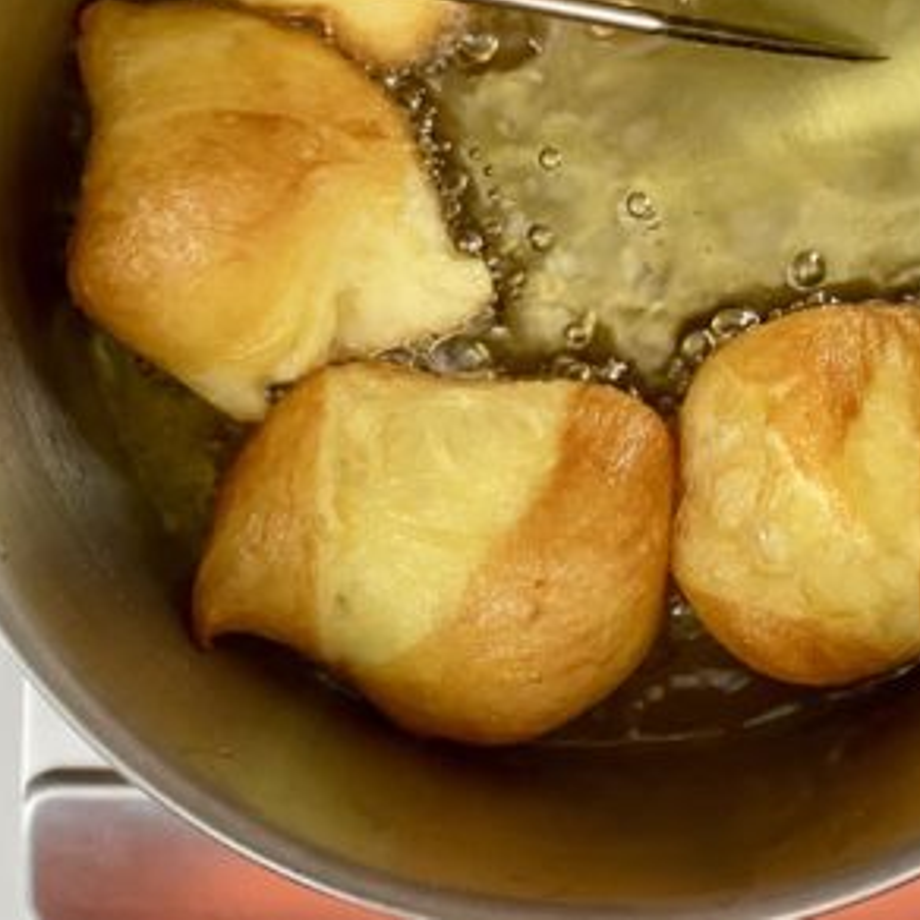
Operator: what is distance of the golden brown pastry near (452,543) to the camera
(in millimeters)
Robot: About 483 mm
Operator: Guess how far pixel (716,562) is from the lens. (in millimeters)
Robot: About 496 mm
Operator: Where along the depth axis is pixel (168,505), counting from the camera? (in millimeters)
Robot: About 507 mm
